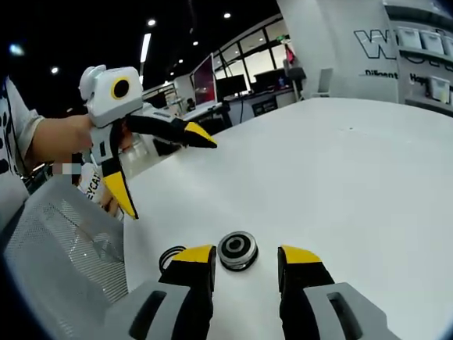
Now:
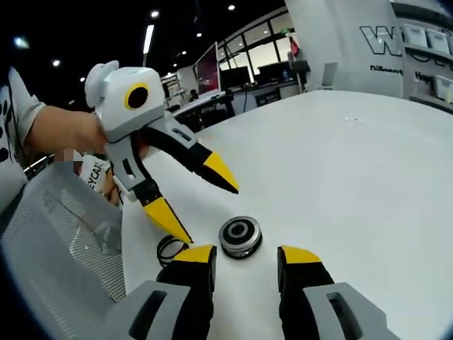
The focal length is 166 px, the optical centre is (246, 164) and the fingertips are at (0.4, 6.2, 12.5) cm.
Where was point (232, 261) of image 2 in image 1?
[230, 273]
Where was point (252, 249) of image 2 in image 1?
[248, 262]
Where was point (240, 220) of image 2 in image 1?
[236, 235]
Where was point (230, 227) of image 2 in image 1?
[227, 242]
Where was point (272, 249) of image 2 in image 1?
[268, 260]
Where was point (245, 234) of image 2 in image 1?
[242, 248]
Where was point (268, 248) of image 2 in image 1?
[263, 262]
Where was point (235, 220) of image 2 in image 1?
[232, 235]
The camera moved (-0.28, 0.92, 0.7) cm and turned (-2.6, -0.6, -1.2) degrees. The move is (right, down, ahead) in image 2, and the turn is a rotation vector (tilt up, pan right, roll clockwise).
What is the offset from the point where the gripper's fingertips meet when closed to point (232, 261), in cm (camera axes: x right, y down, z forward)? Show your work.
Same point in image 1: (230, 273)
Lens distortion: too large to triangulate
Depth ≈ 14.2 cm
Right of the camera ≈ -1.4 cm
Down from the camera ≈ 9.4 cm
From the fingertips = (right, down, depth) − fingertips = (-1.4, 9.4, 14.2) − (0.4, 6.2, 12.5) = (-1.8, 3.2, 1.7) cm
Between the fingers? no
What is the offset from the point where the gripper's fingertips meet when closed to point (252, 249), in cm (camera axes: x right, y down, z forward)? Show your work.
Same point in image 1: (248, 262)
Lens distortion: too large to triangulate
Depth ≈ 14.0 cm
Right of the camera ≈ 0.5 cm
Down from the camera ≈ 7.9 cm
From the fingertips = (right, down, depth) − fingertips = (0.5, 7.9, 14.0) − (0.4, 6.2, 12.5) = (0.1, 1.7, 1.5) cm
Between the fingers? maybe
